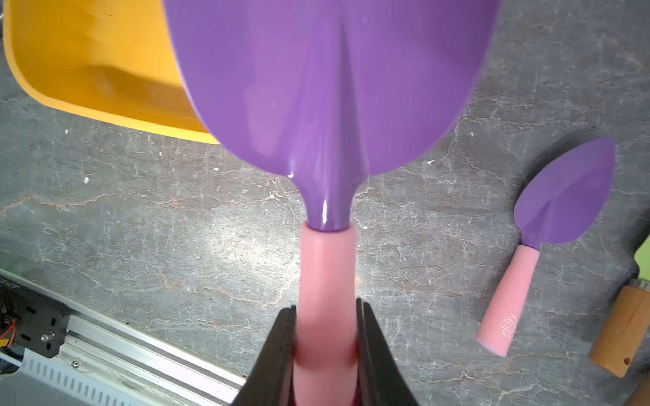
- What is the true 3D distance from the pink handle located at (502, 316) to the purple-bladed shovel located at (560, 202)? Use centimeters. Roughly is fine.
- 12 cm.
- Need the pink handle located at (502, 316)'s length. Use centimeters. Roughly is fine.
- 10 cm.
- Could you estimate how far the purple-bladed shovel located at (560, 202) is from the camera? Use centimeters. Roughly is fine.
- 23 cm.
